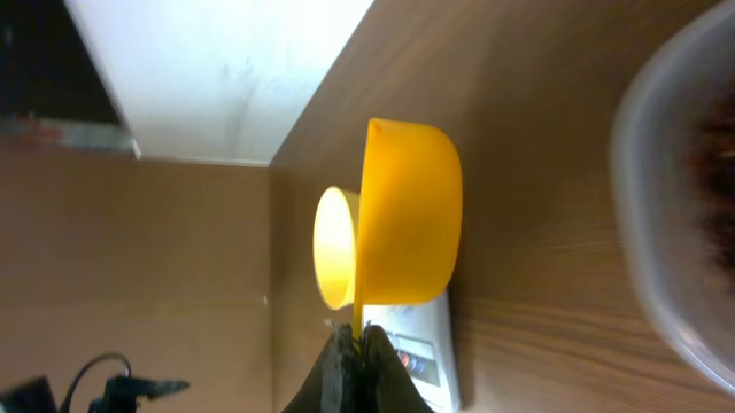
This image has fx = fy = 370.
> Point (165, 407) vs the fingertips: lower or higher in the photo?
lower
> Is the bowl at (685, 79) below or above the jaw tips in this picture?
above
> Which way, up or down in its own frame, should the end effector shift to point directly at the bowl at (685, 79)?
up
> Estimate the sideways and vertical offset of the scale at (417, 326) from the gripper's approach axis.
right: 4.7 centimetres, down: 17.0 centimetres
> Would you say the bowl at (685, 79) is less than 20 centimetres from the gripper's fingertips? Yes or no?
yes
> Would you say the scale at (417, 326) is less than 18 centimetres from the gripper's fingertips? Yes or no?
no
